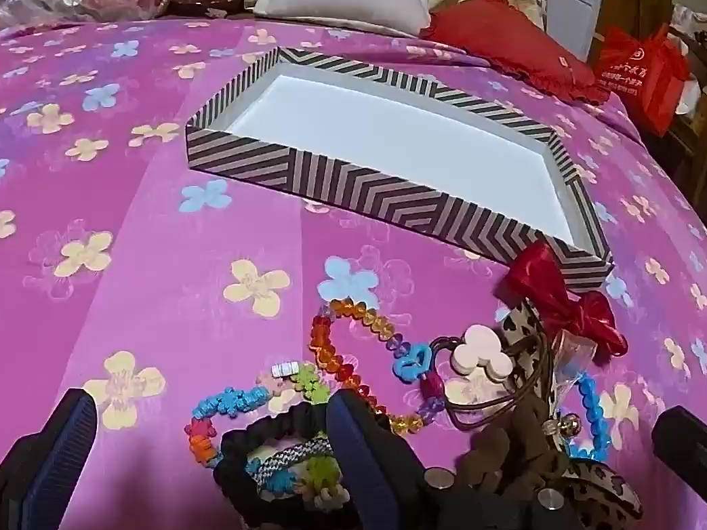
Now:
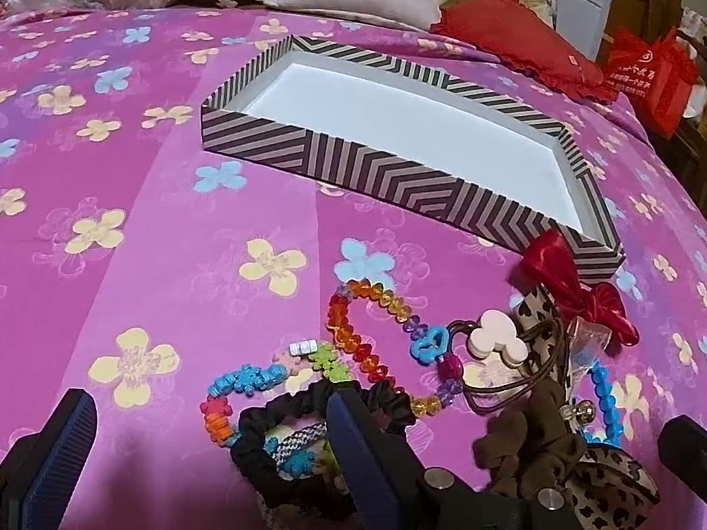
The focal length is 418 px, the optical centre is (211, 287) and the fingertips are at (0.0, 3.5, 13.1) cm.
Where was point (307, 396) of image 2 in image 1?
[287, 418]
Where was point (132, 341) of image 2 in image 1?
[119, 365]
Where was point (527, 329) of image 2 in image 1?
[512, 343]
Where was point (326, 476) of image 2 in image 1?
[306, 496]
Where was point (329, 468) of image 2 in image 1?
[309, 487]
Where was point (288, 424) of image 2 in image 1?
[270, 445]
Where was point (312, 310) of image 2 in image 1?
[295, 331]
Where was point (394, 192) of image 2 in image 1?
[379, 208]
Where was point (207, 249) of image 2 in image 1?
[193, 271]
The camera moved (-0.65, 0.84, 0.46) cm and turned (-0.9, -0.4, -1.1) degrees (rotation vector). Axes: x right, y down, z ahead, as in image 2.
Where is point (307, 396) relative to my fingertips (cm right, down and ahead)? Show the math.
Same point in image 1: (287, 418)
Lens distortion: small
Without the rotation = (287, 418) rotated by (0.9, 0.4, 1.1) degrees = (287, 412)
Disparity in x = 287 - 307 = -20 px
Pixels from centre = 287 - 211 = 76 px
Depth = (focal length * move right - pixels from centre * move ahead) / disparity = (418 * (-0.65) - 76 * 0.46) / (-20) = (-271.7 - 34.96) / (-20) = -306.66 / (-20) = 15.3 cm
Right of the camera: about 3.7 cm
Down from the camera: about 4.2 cm
From the fingertips = (right, down, depth) - fingertips = (3.7, 4.2, 15.3) - (0.0, 3.5, 13.1) = (3.7, 0.7, 2.2) cm
Between the fingers? no
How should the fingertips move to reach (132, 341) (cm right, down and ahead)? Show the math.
Same point in image 1: (119, 365)
Lens distortion: too large to triangulate
Estimated depth: about 19.5 cm
Right of the camera = (x - centre x) * depth / focal length = (132 - 211) * 19.5 / 418 = -3.7 cm
Down from the camera = (y - centre y) * depth / focal length = (341 - 287) * 19.5 / 418 = 2.5 cm
From the fingertips = (right, down, depth) - fingertips = (-3.7, 2.5, 19.5) - (0.0, 3.5, 13.1) = (-3.7, -1.0, 6.4) cm
Between the fingers? no
